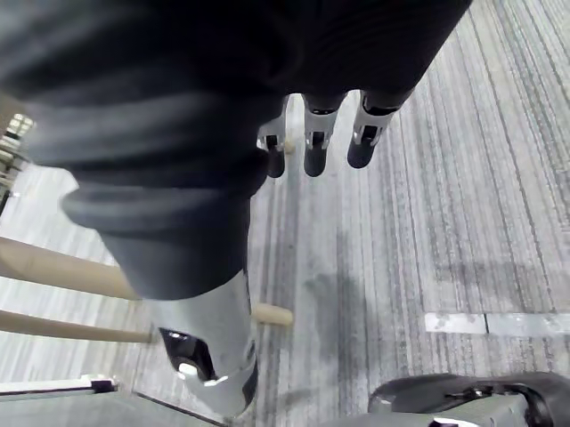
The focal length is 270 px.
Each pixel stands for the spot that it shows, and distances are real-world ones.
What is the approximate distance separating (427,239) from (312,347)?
0.22 metres

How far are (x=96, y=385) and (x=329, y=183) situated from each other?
713mm

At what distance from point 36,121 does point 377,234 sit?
0.39 m

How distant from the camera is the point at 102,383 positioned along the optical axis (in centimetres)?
64.9

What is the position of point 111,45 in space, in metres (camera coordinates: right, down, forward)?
(-0.022, -0.023, 0.035)

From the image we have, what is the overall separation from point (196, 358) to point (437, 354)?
12.72 inches

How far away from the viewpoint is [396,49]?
2.47 inches

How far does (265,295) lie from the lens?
467 mm

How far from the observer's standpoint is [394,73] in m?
0.07

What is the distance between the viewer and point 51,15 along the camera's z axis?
0.111 ft

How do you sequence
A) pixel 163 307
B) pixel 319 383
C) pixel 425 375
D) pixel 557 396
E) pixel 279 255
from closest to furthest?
pixel 163 307
pixel 557 396
pixel 425 375
pixel 319 383
pixel 279 255

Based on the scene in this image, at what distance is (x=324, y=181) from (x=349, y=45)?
42.1 cm

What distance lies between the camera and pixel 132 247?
0.05 m

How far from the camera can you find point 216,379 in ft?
0.26

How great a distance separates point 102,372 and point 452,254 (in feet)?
2.79

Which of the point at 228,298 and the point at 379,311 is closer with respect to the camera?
the point at 228,298

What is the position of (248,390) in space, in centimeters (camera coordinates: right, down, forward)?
(-0.9, 5.4, 8.7)

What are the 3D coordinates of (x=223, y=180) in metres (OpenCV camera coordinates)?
(-0.010, -0.008, 0.050)

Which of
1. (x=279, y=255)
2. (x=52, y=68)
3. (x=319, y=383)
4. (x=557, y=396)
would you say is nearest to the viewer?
(x=52, y=68)

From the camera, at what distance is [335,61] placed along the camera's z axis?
63 millimetres

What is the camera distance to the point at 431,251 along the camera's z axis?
1.107ft

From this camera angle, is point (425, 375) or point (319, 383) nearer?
point (425, 375)
